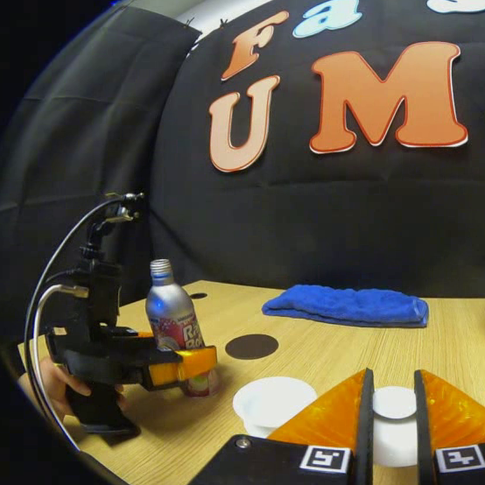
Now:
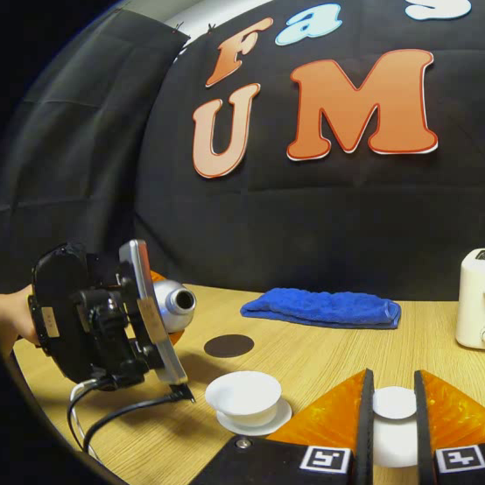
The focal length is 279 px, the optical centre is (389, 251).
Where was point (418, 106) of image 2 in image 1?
[446, 99]
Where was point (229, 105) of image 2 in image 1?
[247, 98]
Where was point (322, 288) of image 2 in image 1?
[346, 285]
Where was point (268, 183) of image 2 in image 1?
[290, 177]
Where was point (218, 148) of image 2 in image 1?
[236, 141]
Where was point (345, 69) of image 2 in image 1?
[369, 61]
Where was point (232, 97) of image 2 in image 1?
[250, 90]
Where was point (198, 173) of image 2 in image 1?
[215, 167]
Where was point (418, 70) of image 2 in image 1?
[445, 62]
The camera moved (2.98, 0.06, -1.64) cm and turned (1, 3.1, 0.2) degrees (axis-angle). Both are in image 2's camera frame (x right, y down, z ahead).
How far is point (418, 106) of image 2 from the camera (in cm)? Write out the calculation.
Same point in image 1: (446, 99)
Lens distortion: too large to triangulate
Depth by eye: about 54.6 cm
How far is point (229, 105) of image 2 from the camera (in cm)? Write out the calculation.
Same point in image 1: (247, 98)
Lens distortion: too large to triangulate
Depth by eye: about 67.9 cm
